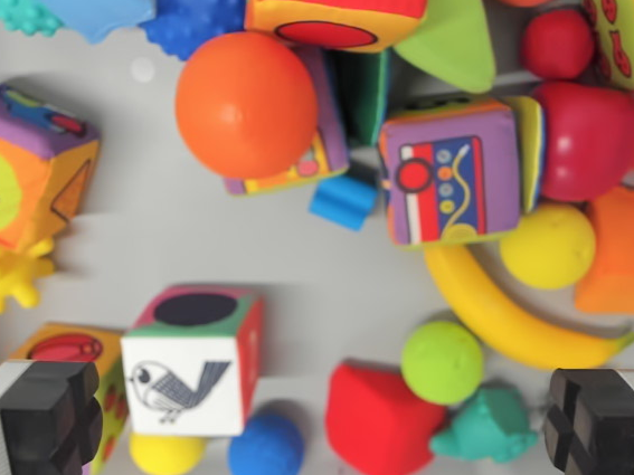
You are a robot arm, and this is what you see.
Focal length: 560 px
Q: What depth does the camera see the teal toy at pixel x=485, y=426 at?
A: The camera is 42.7 centimeters from the teal toy at pixel x=485, y=426.
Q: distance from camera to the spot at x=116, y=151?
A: 42.6 centimeters from the camera.
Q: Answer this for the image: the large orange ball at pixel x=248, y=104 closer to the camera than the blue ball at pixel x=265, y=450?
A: yes
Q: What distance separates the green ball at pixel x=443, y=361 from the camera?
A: Roughly 40.9 centimeters from the viewpoint.
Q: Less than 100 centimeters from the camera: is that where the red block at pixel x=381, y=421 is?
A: yes
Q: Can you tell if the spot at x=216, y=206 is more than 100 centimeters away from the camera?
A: no
